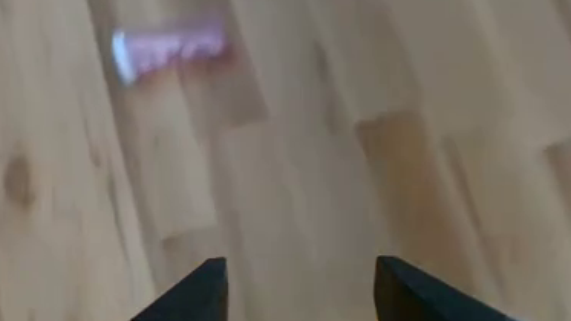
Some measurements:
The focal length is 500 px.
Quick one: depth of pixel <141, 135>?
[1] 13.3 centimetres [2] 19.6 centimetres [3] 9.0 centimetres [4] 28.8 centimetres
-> 4
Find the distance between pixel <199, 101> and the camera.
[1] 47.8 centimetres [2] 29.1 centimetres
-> 2
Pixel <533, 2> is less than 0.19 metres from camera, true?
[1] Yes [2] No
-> 2
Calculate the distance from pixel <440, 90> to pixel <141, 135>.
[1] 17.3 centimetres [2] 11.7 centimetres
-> 1
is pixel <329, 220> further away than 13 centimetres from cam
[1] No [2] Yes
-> 2
